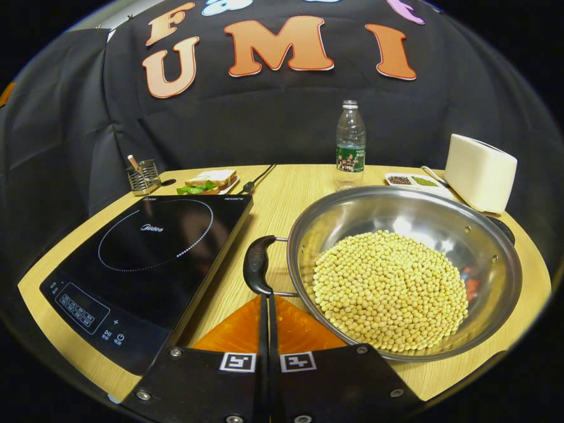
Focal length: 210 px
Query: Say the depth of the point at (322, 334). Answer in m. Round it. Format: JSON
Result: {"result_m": 0.09}
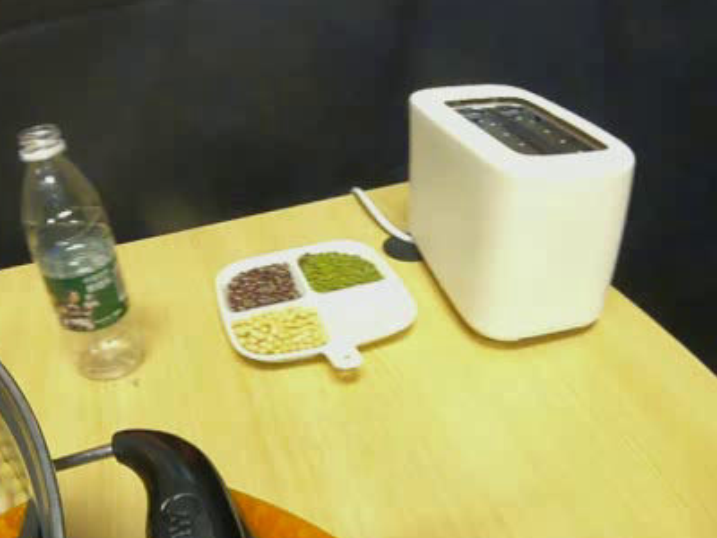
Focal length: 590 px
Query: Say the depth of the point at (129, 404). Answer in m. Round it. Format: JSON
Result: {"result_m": 0.42}
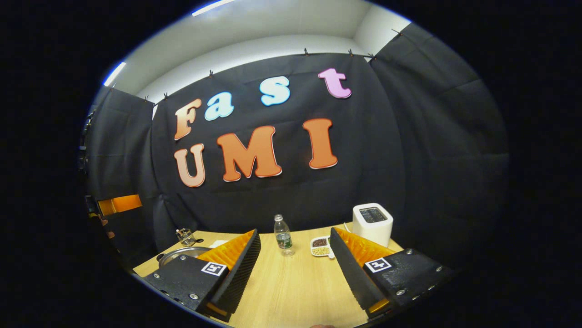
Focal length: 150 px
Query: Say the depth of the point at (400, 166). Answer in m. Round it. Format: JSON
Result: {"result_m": 0.77}
